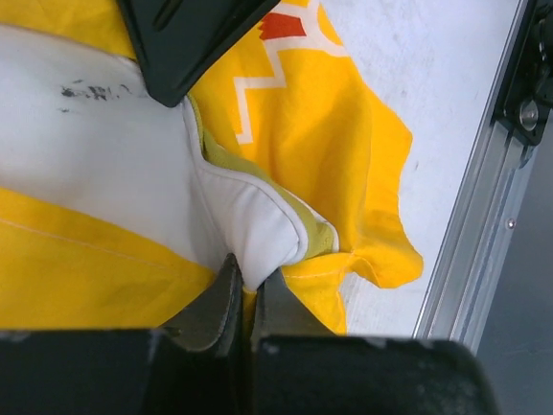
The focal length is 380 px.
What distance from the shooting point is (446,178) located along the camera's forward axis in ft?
1.050

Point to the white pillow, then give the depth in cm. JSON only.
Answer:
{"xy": [82, 157], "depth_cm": 17.5}

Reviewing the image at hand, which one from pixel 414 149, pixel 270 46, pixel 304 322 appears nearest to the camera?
pixel 304 322

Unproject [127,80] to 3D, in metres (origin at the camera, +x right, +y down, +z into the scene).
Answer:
(-0.071, -0.061, 0.179)

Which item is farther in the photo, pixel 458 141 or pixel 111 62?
pixel 458 141

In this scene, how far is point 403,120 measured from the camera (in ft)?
0.965

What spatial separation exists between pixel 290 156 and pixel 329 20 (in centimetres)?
9.0

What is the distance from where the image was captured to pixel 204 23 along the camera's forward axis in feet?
0.464

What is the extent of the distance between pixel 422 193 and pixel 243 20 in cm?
22.3

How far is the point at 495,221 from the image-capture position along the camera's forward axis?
0.356 meters

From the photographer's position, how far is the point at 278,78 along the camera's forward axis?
0.721 feet

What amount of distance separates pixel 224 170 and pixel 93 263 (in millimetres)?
80

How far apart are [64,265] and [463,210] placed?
0.310m

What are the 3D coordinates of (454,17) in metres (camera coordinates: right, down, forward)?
(0.149, -0.158, 0.318)

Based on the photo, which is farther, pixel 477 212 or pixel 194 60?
pixel 477 212

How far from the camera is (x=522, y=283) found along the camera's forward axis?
383 mm

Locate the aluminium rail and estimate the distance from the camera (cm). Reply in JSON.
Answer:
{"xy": [470, 224], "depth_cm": 33.8}

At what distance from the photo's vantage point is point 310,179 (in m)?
0.220

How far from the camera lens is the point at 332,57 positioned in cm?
22.6
